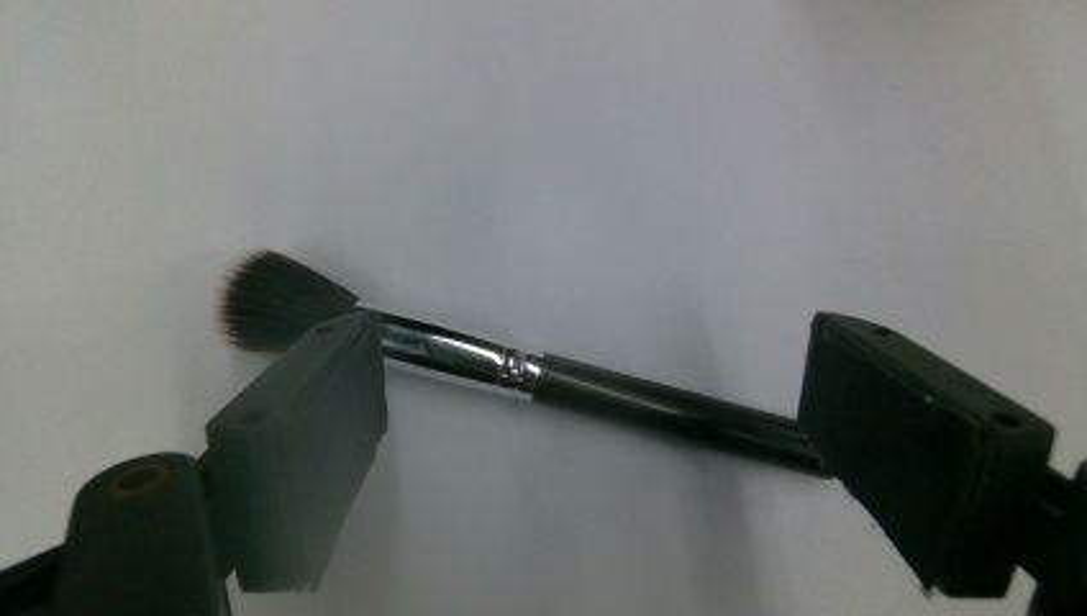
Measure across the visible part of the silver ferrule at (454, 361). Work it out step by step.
Actual size ≈ 1.1 cm
Opposite edges: (449, 379), (462, 335)
Size in pixels = √((462 - 449)² + (379 - 335)²) = 46 px
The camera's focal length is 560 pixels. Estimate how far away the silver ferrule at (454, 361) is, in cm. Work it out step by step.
Distance = focal length · actual size / size in pixels = 560 · 1.1 / 46 = 13.4 cm
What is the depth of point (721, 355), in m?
0.138
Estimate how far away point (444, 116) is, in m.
0.150
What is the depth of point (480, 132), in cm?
14.9
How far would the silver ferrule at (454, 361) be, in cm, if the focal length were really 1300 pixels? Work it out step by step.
Distance = focal length · actual size / size in pixels = 1300 · 1.1 / 46 = 31.1 cm
